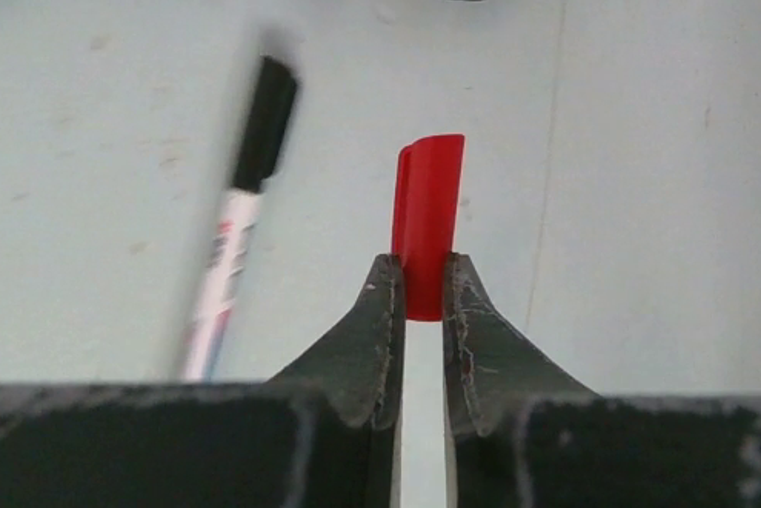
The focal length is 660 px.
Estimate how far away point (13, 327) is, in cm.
19.7
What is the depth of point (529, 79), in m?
0.236
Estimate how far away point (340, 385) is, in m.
0.079
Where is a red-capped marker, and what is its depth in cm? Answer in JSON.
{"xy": [429, 167], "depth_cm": 13.1}
